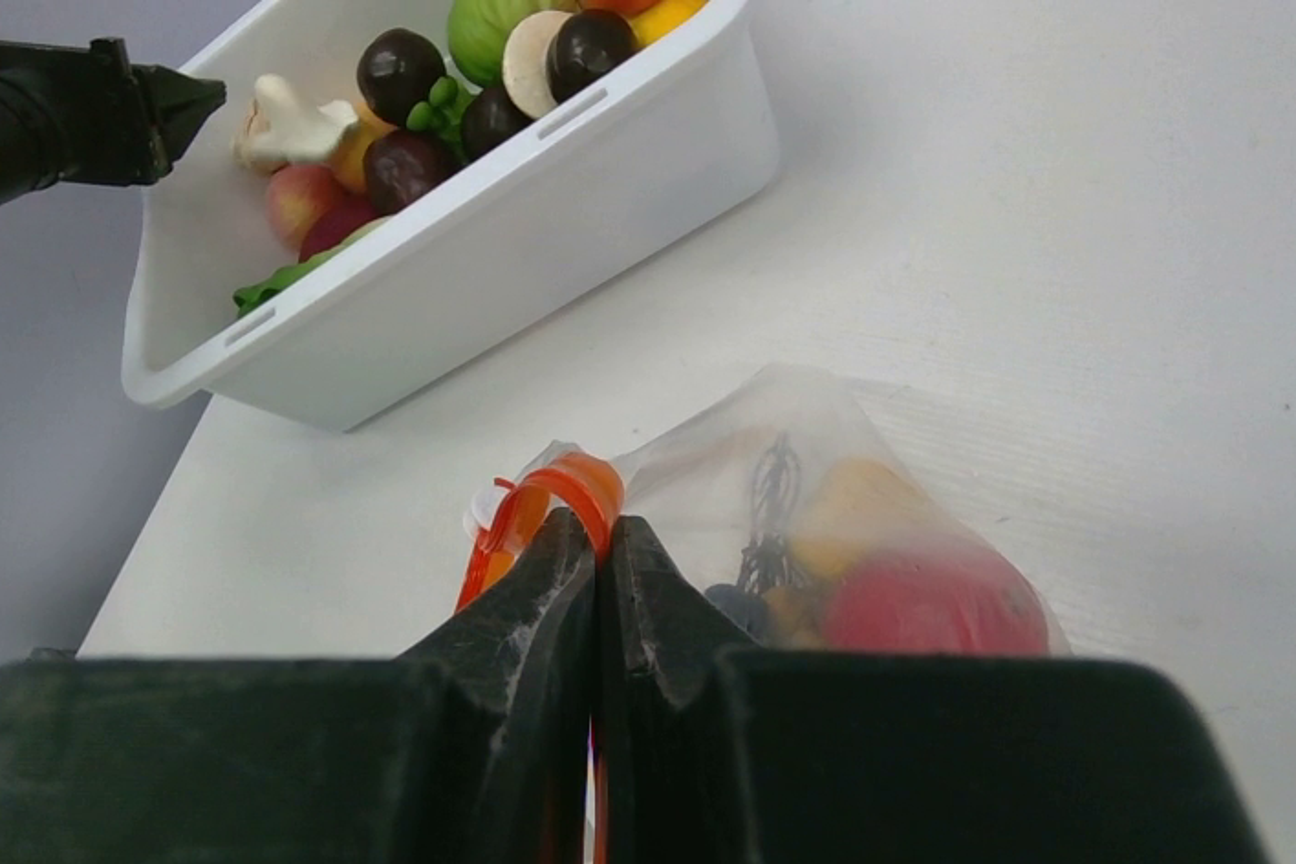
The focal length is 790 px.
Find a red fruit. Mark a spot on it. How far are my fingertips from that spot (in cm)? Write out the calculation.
Where the fingertips would meet: at (597, 533), depth ≈ 14.9 cm
Red fruit: at (938, 599), depth ≈ 32.8 cm
Forward = object depth − fingertip depth = 32.8 − 14.9 = 17.9 cm
Right of the fingertips ≈ 13.9 cm
Down from the fingertips ≈ 5.0 cm
Distance = √(forward² + right² + down²) = √(17.9² + 13.9² + 5.0²) = 23.2 cm
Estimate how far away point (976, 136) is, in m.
0.43
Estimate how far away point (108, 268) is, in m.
0.63
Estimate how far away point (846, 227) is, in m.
0.44
